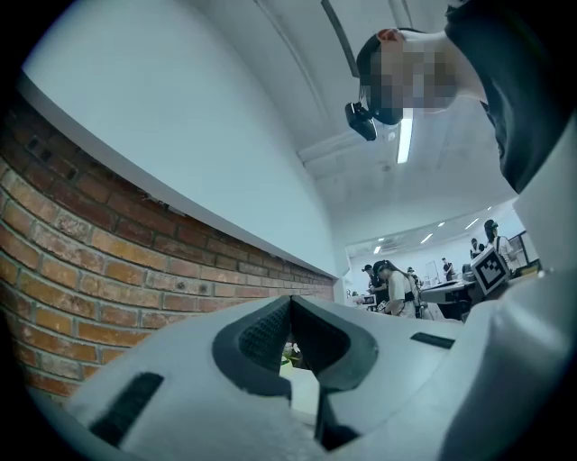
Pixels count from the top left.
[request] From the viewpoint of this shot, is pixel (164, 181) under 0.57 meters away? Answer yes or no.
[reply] yes
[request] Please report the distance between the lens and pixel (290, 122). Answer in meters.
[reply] 1.53 meters
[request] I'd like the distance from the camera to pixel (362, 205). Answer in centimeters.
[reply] 273 centimeters
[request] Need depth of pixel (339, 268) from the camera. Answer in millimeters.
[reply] 2474 millimeters
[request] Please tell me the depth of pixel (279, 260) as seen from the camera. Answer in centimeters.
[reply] 96 centimeters
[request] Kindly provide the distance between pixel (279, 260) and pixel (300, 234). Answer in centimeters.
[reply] 26 centimeters
